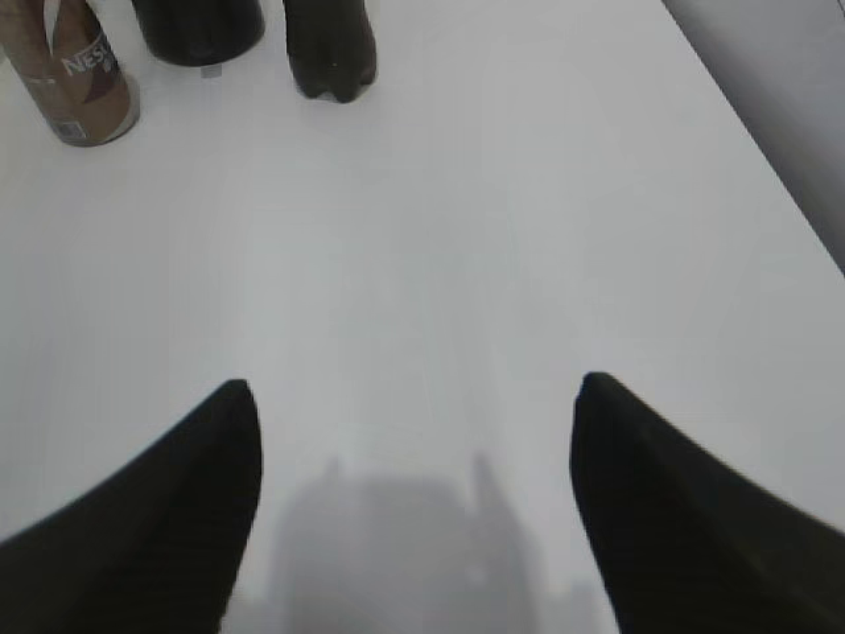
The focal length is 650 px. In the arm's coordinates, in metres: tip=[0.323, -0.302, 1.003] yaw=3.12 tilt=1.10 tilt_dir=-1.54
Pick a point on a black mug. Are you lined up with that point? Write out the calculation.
Black mug: at (186, 32)
Going straight down, the gripper lands at: (453, 623)
Offset right in the picture ≈ -0.163 m
Offset up in the picture ≈ 0.360 m
Picture right, in the arm's axes = (cos(yaw), sin(yaw)) = (cos(3.12), sin(3.12)) = (-1.000, 0.022)
Picture up, in the arm's axes = (-sin(yaw), cos(yaw)) = (-0.022, -1.000)
Move = offset right · picture right + offset up · picture up = -0.163 · (-1.000, 0.022) + 0.360 · (-0.022, -1.000) = (0.155, -0.364) m
Goal = tip + move = (0.323, -0.302) + (0.155, -0.364) = (0.478, -0.666) m
Length of the move = √(0.155² + (-0.364)²) = 0.396 m
Lined up (within 0.02 m)? 0.396 ≥ 0.02, so no
